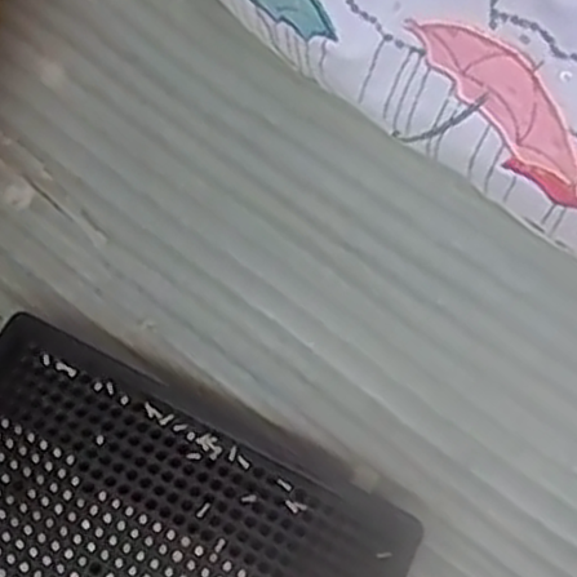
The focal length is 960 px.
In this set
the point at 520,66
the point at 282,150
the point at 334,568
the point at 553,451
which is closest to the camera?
the point at 520,66

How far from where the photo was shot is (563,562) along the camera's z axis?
0.956 ft

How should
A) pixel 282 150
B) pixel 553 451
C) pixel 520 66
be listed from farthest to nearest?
pixel 282 150, pixel 553 451, pixel 520 66

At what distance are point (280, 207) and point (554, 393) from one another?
0.111 metres

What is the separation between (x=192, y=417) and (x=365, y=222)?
0.096 metres

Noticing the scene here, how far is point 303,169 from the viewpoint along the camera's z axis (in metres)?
0.347

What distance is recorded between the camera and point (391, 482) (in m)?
0.302

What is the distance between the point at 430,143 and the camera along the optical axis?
262mm

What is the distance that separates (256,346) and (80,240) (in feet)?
0.235

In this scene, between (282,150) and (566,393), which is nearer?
(566,393)

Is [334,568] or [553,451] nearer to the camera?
[334,568]

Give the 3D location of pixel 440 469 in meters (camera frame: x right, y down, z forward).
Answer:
(0.048, 0.057, 0.305)

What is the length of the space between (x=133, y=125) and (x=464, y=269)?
13.1cm

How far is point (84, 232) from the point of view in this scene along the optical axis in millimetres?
329

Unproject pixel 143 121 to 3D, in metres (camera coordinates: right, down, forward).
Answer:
(-0.054, -0.062, 0.356)

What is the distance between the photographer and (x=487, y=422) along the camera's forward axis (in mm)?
310

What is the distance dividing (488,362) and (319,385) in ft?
0.184

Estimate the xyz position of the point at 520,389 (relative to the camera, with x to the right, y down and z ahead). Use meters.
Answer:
(0.075, 0.033, 0.315)

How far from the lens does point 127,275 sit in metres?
0.325

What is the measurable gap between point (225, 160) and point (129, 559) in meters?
0.148

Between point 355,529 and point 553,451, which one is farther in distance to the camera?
point 553,451

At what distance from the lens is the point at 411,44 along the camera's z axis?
0.243 m

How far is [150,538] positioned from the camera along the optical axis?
0.909 feet
